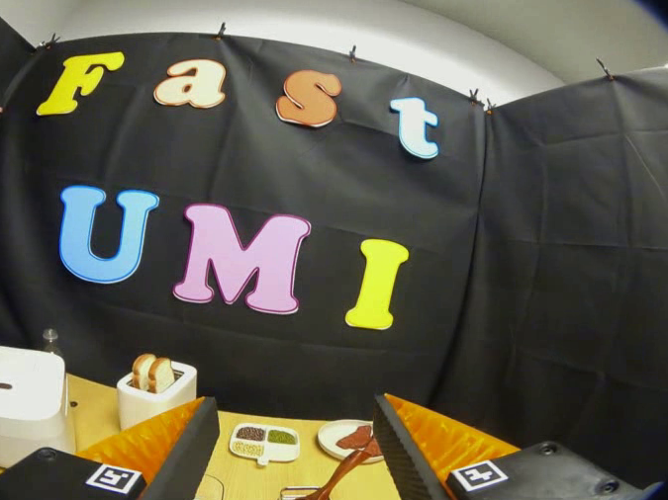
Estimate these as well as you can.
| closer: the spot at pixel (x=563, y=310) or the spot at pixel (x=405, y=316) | the spot at pixel (x=563, y=310) |
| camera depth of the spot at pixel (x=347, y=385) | 92cm |
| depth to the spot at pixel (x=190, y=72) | 84cm |
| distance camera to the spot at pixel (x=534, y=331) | 77cm |
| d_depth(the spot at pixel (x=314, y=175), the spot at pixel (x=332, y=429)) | 26cm |
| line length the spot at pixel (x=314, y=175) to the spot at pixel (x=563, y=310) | 87cm |
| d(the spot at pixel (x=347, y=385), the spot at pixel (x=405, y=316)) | 31cm |
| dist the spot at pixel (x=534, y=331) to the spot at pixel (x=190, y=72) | 143cm |
